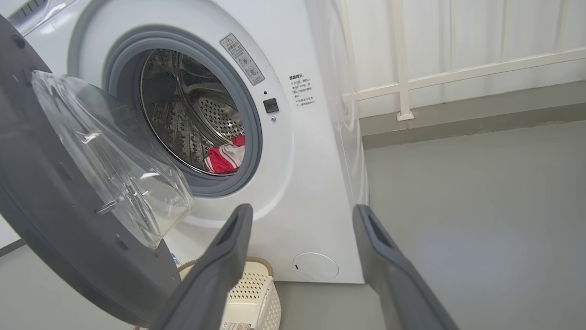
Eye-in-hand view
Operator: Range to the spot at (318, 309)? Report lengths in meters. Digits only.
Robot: 0.530
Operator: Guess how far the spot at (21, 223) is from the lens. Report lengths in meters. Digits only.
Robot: 0.146
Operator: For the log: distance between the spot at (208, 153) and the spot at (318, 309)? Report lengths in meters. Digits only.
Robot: 0.436
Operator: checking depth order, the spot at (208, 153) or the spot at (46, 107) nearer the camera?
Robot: spot at (46, 107)
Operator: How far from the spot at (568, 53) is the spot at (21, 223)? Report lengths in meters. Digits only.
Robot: 1.347
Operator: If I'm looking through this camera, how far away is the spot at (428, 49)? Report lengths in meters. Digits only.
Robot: 0.907
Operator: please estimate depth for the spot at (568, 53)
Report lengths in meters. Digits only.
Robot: 0.791
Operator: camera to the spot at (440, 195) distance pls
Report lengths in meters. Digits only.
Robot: 0.721
